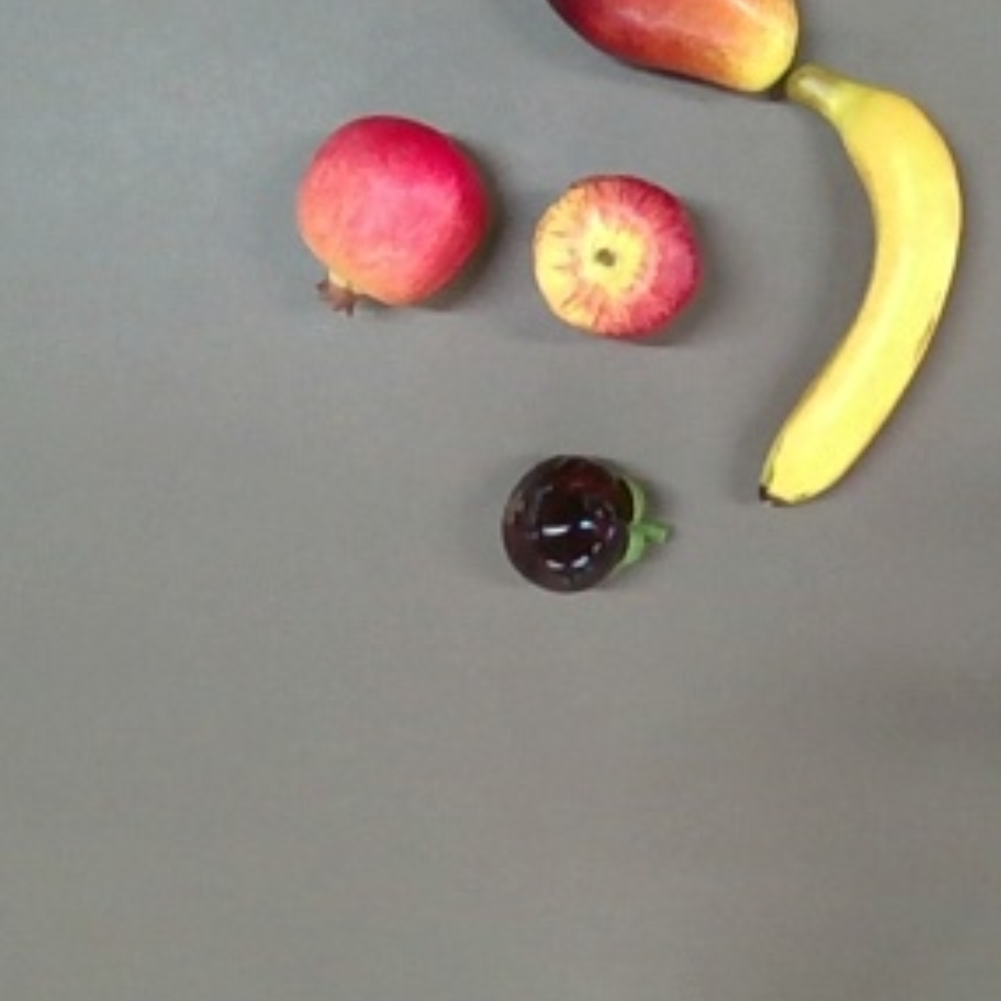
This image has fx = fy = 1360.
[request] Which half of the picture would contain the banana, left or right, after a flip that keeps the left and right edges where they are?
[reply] right
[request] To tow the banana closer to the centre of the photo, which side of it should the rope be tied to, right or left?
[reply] left
